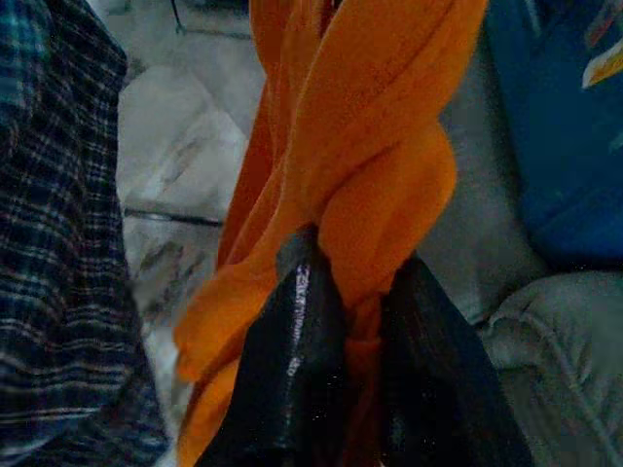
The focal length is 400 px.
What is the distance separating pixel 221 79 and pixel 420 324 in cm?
104.0

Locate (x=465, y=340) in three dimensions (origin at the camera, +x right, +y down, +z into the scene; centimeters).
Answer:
(2.4, 1.8, 6.2)

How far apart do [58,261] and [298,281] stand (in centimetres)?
21.0

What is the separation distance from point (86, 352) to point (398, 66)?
249 mm

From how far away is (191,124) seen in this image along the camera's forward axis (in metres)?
0.933

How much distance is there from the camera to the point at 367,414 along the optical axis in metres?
0.068

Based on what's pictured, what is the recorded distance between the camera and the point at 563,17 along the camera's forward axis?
34.7 cm

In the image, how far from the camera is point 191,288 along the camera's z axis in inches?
31.37

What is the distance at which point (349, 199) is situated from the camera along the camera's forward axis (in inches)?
2.65

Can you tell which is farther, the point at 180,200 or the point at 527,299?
the point at 180,200

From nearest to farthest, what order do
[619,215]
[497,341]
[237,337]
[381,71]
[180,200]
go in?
[381,71], [237,337], [619,215], [497,341], [180,200]

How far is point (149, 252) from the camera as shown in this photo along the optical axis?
0.825 m

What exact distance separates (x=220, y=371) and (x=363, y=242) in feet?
0.242

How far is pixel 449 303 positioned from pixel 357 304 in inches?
0.60

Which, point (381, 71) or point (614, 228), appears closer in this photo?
point (381, 71)

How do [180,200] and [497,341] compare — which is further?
[180,200]

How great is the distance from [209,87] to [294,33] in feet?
3.206

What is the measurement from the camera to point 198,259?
32.52 inches

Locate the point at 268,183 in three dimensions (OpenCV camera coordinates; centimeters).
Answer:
(-1.3, -1.4, 12.5)

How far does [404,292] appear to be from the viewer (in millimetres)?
66

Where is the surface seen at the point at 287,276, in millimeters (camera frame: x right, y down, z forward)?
(-4, 8, 66)

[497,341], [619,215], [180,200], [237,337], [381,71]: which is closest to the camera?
[381,71]

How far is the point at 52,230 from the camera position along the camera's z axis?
0.222 m
